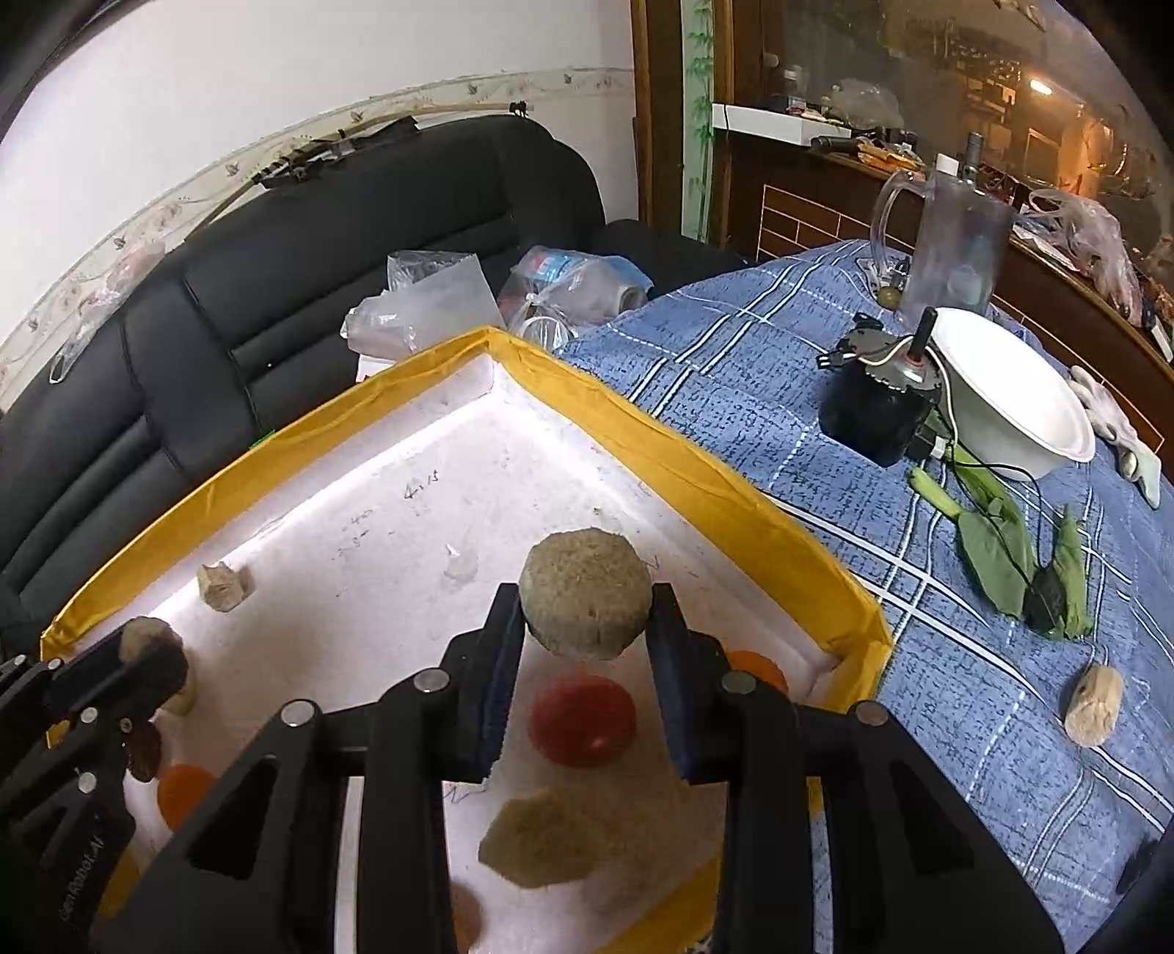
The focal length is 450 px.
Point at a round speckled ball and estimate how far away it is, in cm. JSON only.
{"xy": [585, 588], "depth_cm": 10.1}
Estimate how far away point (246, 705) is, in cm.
13.0
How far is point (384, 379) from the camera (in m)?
0.190
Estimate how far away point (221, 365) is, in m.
0.574
